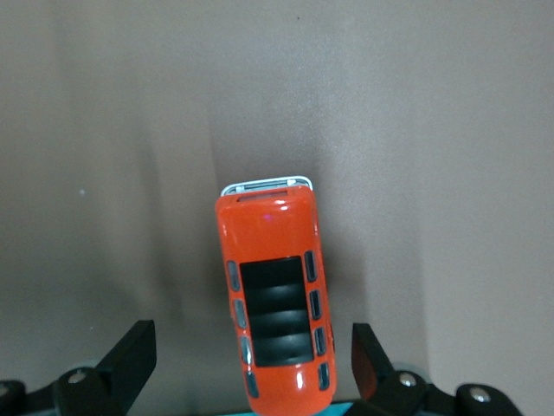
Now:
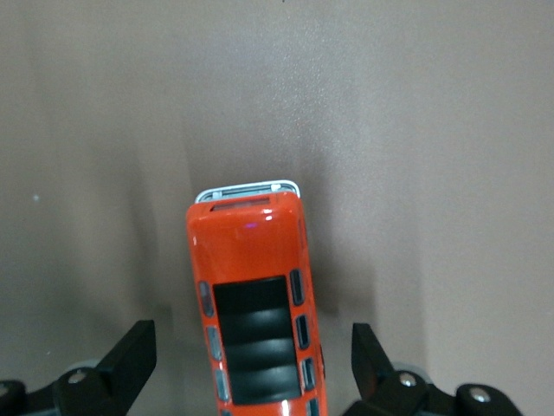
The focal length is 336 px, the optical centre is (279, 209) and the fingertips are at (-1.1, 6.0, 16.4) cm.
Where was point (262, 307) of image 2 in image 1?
[281, 282]
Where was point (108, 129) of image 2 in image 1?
[143, 131]
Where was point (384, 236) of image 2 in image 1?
[388, 226]
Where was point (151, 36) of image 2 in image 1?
[182, 50]
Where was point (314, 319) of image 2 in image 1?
[325, 294]
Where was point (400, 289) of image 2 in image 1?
[402, 273]
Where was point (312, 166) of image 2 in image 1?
[323, 164]
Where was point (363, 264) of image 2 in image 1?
[369, 251]
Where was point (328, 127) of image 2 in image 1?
[337, 129]
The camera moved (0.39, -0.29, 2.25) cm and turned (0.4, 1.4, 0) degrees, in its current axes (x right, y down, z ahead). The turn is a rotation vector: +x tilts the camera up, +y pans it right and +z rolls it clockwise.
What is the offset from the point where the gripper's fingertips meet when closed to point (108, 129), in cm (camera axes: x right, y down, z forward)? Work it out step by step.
Match in image 1: (143, 131)
Lens distortion: small
Without the rotation = (143, 131) rotated by (-0.4, -1.4, 0) degrees = (134, 133)
Shift in x = 134 - 108 = 26 px
Pixels from centre = 134 - 279 = -145 px
Depth = (focal length * move right - pixels from centre * move ahead) / shift = (336 * 0.39 - (-145) * 2.25) / 26 = (131.04 - (-326.25)) / 26 = 457.29 / 26 = 17.6 cm
Right of the camera = (x - centre x) * depth / focal length = (108 - 279) * 17.6 / 336 = -9.0 cm
Down from the camera = (y - centre y) * depth / focal length = (129 - 209) * 17.6 / 336 = -4.2 cm
Offset = (right, down, depth) - fingertips = (-9.0, -4.2, 17.6) - (-1.1, 6.0, 16.4) = (-7.9, -10.2, 1.2) cm
Between the fingers? no
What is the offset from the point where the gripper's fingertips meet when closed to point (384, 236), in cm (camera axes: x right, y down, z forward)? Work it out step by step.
Match in image 1: (388, 226)
Lens distortion: small
Without the rotation = (388, 226) rotated by (-0.4, -1.4, 0) degrees = (379, 228)
Shift in y = 228 - 236 = -8 px, too small to triangulate
Depth ~ 18.0 cm
Right of the camera = (x - centre x) * depth / focal length = (384 - 279) * 18.0 / 336 = 5.6 cm
Down from the camera = (y - centre y) * depth / focal length = (236 - 209) * 18.0 / 336 = 1.4 cm
Offset = (right, down, depth) - fingertips = (5.6, 1.4, 18.0) - (-1.1, 6.0, 16.4) = (6.7, -4.6, 1.6) cm
Between the fingers? no
